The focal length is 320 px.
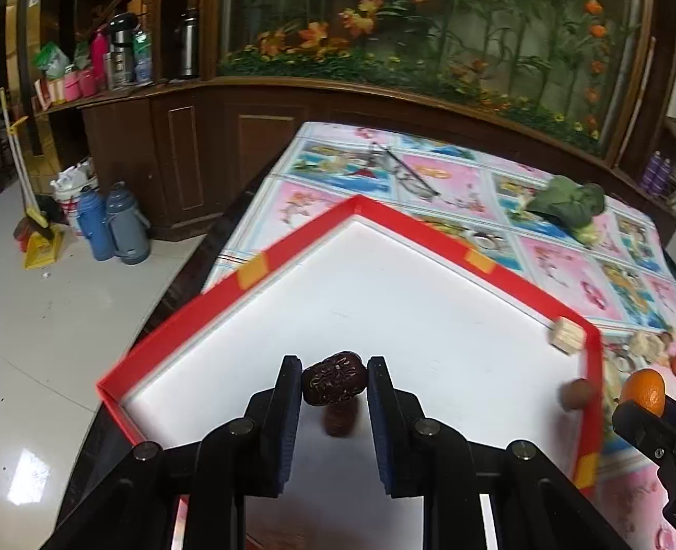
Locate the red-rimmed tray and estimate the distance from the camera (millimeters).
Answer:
(486,262), 241 millimeters

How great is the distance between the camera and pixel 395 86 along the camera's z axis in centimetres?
100.8

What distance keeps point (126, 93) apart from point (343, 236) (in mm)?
1212

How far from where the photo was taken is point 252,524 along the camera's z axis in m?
0.109

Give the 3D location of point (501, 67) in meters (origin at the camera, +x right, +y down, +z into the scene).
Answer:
(0.619, -0.789, 0.919)

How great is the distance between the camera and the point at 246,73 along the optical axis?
995 millimetres

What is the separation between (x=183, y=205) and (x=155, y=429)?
1324 mm

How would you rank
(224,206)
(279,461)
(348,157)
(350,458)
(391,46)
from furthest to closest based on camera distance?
(224,206)
(391,46)
(348,157)
(350,458)
(279,461)

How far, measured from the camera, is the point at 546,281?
281 mm

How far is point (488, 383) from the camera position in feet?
0.597

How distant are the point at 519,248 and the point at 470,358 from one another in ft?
0.612

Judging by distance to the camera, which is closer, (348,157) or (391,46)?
(348,157)

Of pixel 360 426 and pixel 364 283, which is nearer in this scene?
pixel 360 426

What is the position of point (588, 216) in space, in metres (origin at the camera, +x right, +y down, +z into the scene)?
(0.338, -0.082, 0.334)

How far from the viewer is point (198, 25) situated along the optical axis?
2.885ft

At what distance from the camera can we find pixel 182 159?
1.131 meters

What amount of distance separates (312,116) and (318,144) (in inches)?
29.85

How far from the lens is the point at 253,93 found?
1015mm
